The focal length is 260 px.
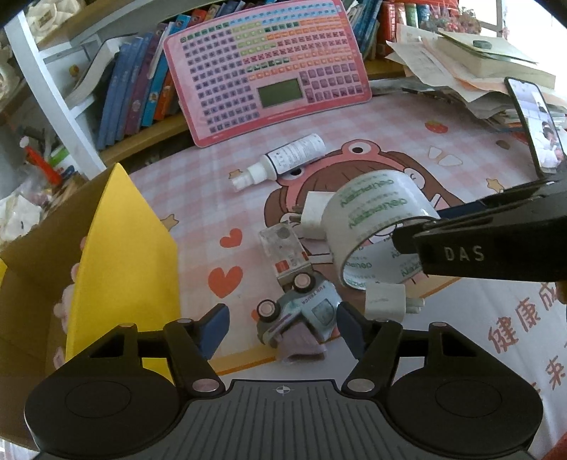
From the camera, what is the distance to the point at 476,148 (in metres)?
0.282

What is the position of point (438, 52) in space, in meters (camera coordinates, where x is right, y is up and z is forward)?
(0.269, 0.334, 0.311)

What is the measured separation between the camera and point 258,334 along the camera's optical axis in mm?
165

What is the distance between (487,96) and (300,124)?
0.305 metres

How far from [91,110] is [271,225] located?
48.9 cm

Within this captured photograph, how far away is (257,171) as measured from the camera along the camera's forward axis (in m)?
0.288

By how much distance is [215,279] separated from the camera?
23.9 cm

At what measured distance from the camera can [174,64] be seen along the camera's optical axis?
1.083 ft

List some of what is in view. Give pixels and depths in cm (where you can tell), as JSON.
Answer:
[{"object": "small clear card case", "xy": [284, 248]}, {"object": "yellow cardboard box", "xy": [117, 255], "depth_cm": 15.3}, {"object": "pink keyboard toy", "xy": [269, 67], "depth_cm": 35.8}, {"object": "white spray bottle", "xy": [284, 161], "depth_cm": 28.8}, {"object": "small toy car", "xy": [301, 313], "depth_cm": 16.1}, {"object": "phone", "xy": [539, 124]}]

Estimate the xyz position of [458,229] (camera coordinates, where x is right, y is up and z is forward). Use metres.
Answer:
(0.063, 0.006, 0.082)

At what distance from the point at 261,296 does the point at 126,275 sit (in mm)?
110

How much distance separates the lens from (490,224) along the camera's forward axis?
0.222 ft

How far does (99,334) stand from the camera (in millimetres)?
108

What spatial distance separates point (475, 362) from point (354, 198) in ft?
0.393

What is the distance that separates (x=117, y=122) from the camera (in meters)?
0.417

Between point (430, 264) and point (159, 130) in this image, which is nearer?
point (430, 264)

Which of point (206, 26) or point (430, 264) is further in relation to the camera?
point (206, 26)

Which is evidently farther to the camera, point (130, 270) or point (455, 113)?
point (455, 113)
